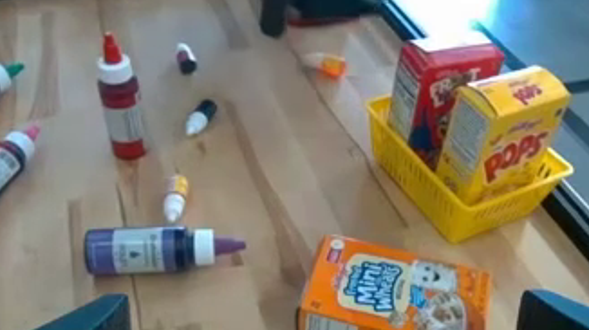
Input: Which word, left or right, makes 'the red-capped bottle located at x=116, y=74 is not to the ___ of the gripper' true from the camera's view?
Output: right
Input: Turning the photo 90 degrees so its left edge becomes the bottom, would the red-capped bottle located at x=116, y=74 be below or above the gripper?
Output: below
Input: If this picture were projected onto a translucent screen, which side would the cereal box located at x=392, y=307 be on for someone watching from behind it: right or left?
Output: left
